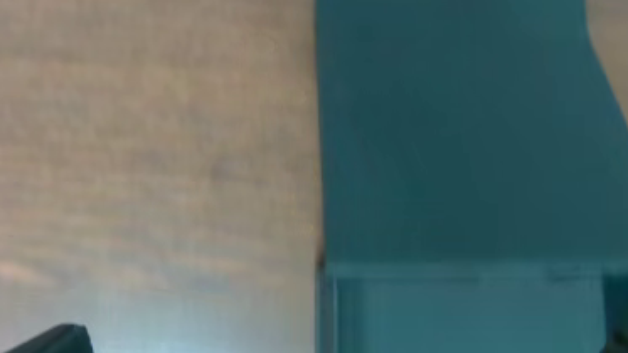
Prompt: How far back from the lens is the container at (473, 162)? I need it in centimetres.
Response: 31.5 centimetres

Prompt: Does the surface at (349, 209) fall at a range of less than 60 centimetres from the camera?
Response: yes

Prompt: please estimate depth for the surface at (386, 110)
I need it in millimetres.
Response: 339 millimetres

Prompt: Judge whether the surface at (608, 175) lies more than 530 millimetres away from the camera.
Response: no

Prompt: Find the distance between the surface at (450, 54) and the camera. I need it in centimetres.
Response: 37.0 centimetres

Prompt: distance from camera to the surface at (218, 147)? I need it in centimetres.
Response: 36.3 centimetres

